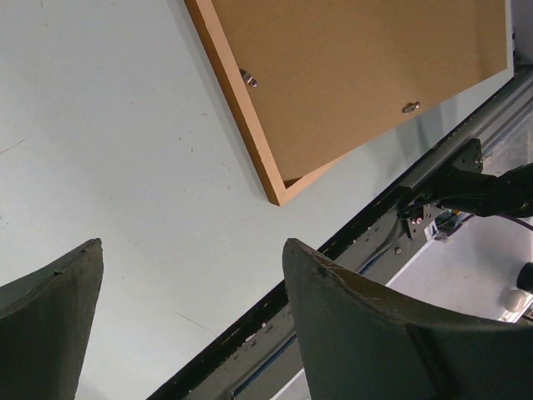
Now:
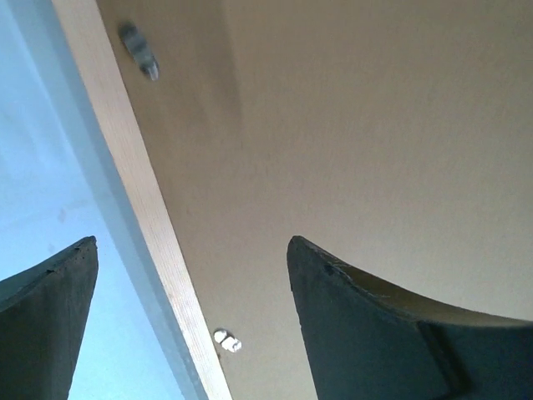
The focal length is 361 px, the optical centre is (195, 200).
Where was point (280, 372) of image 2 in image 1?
[186, 243]
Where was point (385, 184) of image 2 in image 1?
[193, 94]
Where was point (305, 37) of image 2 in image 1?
[102, 21]
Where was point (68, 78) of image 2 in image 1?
out of view
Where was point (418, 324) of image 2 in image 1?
on the gripper
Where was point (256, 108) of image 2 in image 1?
[91, 68]
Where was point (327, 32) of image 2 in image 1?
[113, 16]
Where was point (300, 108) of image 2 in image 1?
[117, 61]
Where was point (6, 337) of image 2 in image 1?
on the gripper
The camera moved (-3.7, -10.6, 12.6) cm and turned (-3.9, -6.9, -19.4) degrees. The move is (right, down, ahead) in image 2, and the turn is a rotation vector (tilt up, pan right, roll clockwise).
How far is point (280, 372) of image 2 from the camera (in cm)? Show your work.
Match in image 1: (186, 243)
Lens distortion: small
Without the rotation = (186, 243) rotated by (3.9, 6.9, 19.4) degrees = (219, 221)
Parallax in y = 221 − 372 = -151 px
Pixels from centre = 221 − 200 = 21 px
Depth = (focal length × move down − pixels from centre × move ahead) ÷ parallax = (361 × (-10.6) − 21 × 12.6) ÷ (-151) = (-3826.6 − 264.6) ÷ (-151) = -4091.2 ÷ (-151) = 27.1 cm
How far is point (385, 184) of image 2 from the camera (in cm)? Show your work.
Match in image 1: (193, 94)
Lens distortion: small
Without the rotation = (193, 94) rotated by (3.9, 6.9, 19.4) degrees = (277, 79)
Parallax in x = 277 − 385 = -108 px
Pixels from centre = 277 − 195 = 82 px
Depth = (focal length × move right − pixels from centre × move ahead) ÷ parallax = (361 × (-3.7) − 82 × 12.6) ÷ (-108) = (-1335.7 − 1033.2) ÷ (-108) = -2368.9 ÷ (-108) = 21.9 cm
